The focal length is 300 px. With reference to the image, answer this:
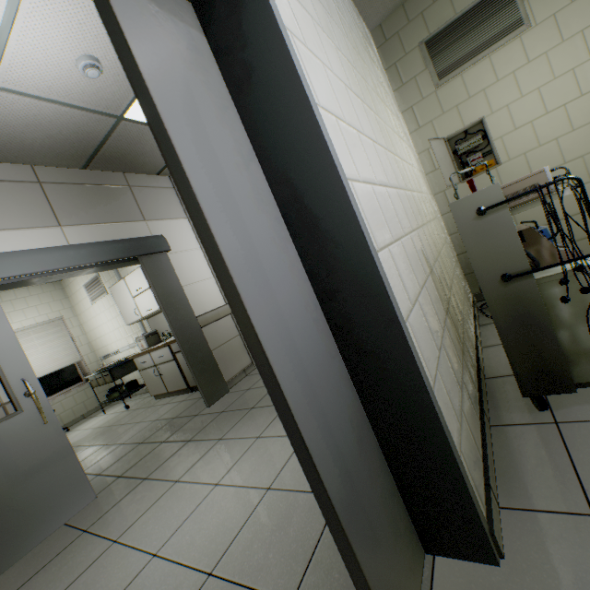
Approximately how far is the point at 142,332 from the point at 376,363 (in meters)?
6.29

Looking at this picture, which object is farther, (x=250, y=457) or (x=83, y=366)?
(x=83, y=366)

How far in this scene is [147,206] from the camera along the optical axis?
13.4 ft

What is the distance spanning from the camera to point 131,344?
6461 millimetres

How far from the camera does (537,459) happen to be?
4.18 ft

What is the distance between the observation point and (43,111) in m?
2.54

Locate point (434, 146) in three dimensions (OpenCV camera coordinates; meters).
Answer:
(1.39, -1.49, 2.95)

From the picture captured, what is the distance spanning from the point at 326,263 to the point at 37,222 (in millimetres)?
3458

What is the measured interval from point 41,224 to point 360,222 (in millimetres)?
3557

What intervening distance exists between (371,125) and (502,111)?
7.67 ft

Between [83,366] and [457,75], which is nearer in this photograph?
[457,75]

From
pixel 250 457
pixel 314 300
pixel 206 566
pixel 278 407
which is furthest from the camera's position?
pixel 250 457

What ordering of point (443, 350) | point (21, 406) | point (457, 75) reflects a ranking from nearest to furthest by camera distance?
point (443, 350)
point (21, 406)
point (457, 75)

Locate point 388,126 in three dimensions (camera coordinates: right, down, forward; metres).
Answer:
(0.68, -1.21, 2.13)

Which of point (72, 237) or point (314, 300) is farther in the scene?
point (72, 237)

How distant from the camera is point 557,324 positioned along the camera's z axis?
1.38m

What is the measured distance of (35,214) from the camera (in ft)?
9.89

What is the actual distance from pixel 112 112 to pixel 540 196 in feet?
11.5

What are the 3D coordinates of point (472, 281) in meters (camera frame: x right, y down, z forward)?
(2.08, -0.16, 3.46)

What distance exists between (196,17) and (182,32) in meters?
0.15

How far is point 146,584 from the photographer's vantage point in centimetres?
150

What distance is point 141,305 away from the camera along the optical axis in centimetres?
523

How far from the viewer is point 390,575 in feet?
2.90
